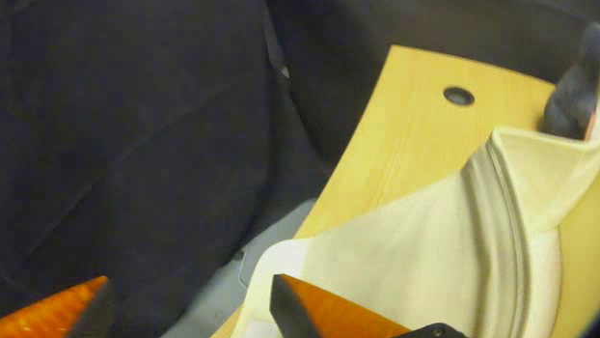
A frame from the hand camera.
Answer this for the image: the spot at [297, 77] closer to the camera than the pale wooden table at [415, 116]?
no

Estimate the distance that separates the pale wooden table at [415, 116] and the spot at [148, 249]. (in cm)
61.3 cm

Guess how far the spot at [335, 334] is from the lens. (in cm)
9.8 cm

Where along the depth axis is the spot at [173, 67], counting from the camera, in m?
0.544 m

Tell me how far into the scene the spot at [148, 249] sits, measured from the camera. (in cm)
62.4 cm

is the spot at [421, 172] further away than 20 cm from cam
yes

